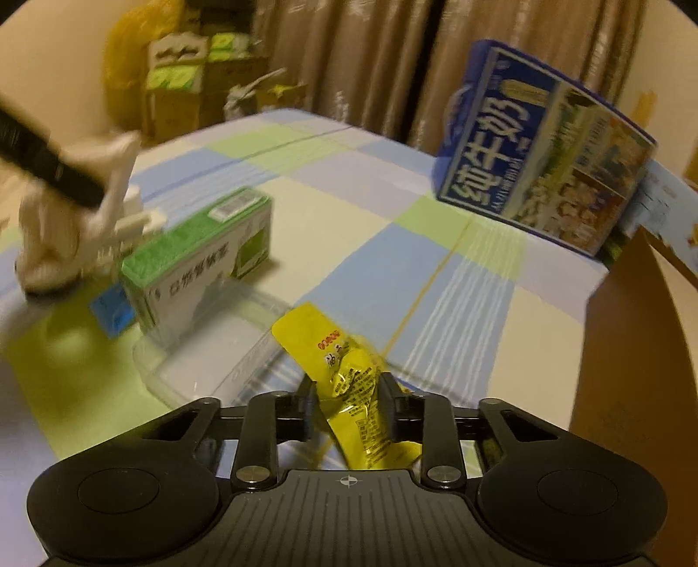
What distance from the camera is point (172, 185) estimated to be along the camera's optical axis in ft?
1.031

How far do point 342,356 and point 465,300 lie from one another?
0.170 metres

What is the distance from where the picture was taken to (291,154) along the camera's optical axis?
0.419 metres

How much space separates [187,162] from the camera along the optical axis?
0.359 metres

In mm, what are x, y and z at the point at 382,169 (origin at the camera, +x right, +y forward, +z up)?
(52, 441, 190)

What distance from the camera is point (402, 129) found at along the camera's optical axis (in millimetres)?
1343

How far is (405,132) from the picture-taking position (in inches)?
53.19

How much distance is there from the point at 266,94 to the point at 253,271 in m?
0.959

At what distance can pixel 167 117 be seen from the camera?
3.113 feet

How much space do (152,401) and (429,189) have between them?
0.404 m

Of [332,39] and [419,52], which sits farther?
[332,39]

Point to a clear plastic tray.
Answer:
(217, 362)

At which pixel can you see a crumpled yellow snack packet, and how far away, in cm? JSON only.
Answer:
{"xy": [349, 371], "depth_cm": 13.2}

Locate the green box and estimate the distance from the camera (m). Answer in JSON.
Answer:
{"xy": [196, 269], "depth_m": 0.179}

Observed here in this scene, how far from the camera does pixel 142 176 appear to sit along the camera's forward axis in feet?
1.048

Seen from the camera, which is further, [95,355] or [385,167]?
[385,167]

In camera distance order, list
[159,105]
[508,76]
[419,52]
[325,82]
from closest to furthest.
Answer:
1. [508,76]
2. [159,105]
3. [419,52]
4. [325,82]

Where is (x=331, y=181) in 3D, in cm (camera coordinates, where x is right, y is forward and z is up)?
(-1.8, 37.8, 14.6)

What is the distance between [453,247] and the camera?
32.7 centimetres

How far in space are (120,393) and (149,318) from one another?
49 millimetres
